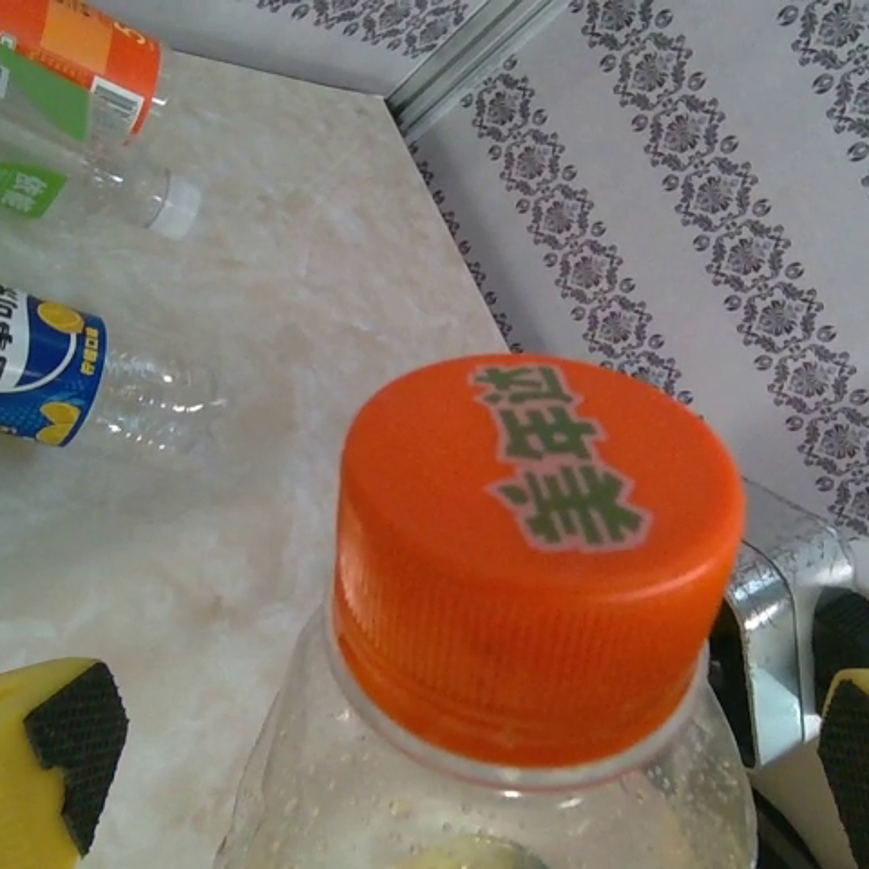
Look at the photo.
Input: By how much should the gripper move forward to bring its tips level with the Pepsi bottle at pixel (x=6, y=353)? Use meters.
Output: I'd say 0.175 m.
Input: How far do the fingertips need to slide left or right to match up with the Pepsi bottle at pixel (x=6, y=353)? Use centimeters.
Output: Around 17.0 cm left.
